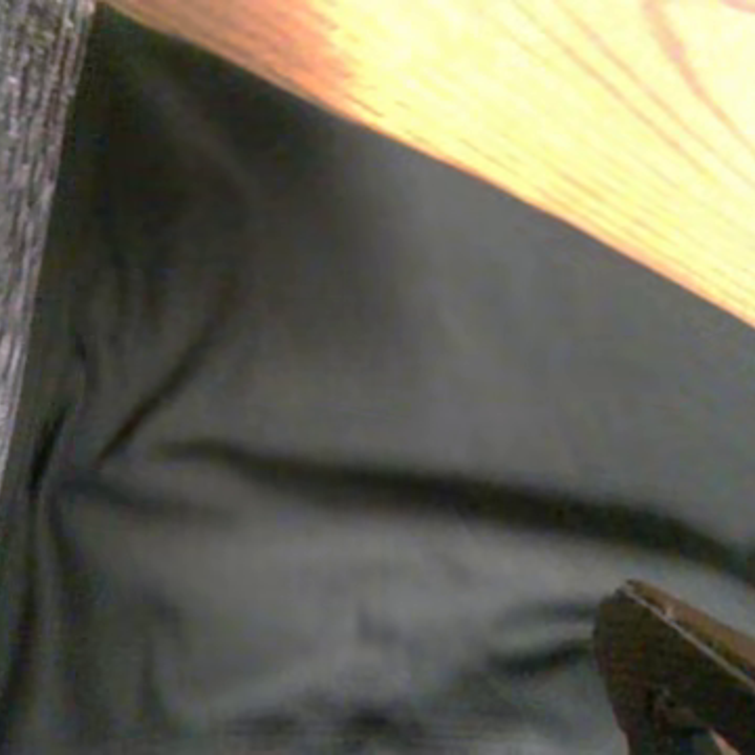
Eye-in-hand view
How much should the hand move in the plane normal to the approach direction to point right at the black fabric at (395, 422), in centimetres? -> right: 3.8 cm / down: 4.0 cm
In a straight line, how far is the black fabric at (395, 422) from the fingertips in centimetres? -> 13.7 cm
